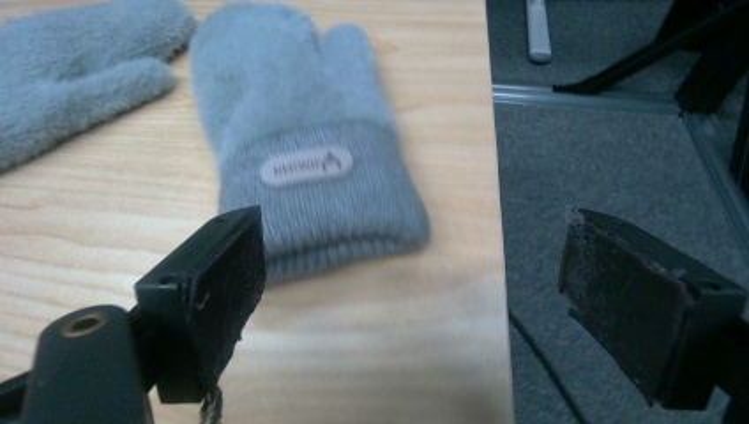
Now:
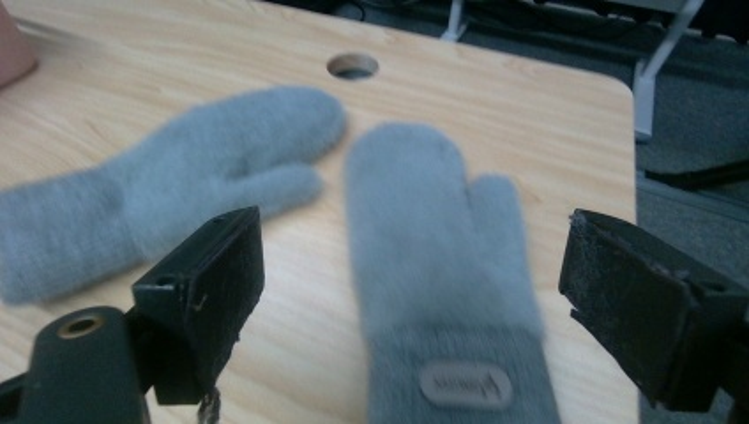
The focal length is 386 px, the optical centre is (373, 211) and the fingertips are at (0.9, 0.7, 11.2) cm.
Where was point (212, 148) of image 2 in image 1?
[35, 54]
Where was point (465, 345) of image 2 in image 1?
[306, 139]
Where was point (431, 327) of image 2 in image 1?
[274, 135]
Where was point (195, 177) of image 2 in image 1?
[17, 82]
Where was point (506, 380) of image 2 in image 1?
[347, 155]
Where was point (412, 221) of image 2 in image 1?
[248, 58]
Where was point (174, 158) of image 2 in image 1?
out of view
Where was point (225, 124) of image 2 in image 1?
[47, 31]
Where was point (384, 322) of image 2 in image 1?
[232, 150]
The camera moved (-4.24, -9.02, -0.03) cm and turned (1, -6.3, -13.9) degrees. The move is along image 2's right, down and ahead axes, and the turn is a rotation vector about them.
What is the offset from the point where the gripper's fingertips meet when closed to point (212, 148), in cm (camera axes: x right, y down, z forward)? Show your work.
Match in image 1: (35, 54)
Lens distortion: small
Corrected for the turn = (35, 54) rotated by (-1, 6.3, 13.9) degrees = (147, 8)
Disparity in y = 8 - 148 = -140 px
Pixels from centre = 8 - 211 = -203 px
Depth = (focal length × move down - pixels from centre × move ahead) / disparity = (386 × (-9.02) - (-203) × (-0.03)) / (-140) = (-3481.72 - 6.09) / (-140) = -3487.81 / (-140) = 24.9 cm
Right of the camera = (x - centre x) × depth / focal length = (212 - 373) × 24.9 / 386 = -10.4 cm
Down from the camera = (y - centre y) × depth / focal length = (148 - 211) × 24.9 / 386 = -4.1 cm
From the fingertips = (right, down, depth) - fingertips = (-10.4, -4.1, 24.9) - (0.9, 0.7, 11.2) = (-11.3, -4.8, 13.7) cm
Would closing now pinch that exact spot? no
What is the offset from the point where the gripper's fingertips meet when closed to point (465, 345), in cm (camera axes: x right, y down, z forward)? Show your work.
Match in image 1: (306, 139)
Lens distortion: small
Corrected for the turn = (306, 139) rotated by (-1, 6.3, 13.9) degrees = (367, 138)
Disparity in y = 138 - 345 = -207 px
Pixels from centre = 138 - 211 = -73 px
Depth = (focal length × move down - pixels from centre × move ahead) / disparity = (386 × (-9.02) - (-73) × (-0.03)) / (-207) = (-3481.72 - 2.19) / (-207) = -3483.91 / (-207) = 16.8 cm
Right of the camera = (x - centre x) × depth / focal length = (465 - 373) × 16.8 / 386 = 4.0 cm
Down from the camera = (y - centre y) × depth / focal length = (345 - 211) × 16.8 / 386 = 5.8 cm
From the fingertips = (right, down, depth) - fingertips = (4.0, 5.8, 16.8) - (0.9, 0.7, 11.2) = (3.1, 5.1, 5.6) cm
Would closing now pinch that exact spot? no
